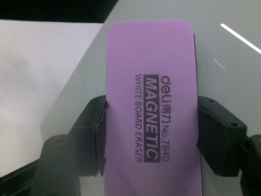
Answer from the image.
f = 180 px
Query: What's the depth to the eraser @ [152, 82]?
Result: About 92 mm.
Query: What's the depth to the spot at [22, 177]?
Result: About 62 mm.
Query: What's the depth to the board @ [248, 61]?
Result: About 113 mm.
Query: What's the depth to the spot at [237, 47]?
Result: About 118 mm.
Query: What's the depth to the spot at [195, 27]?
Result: About 135 mm.
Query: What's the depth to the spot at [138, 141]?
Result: About 91 mm.
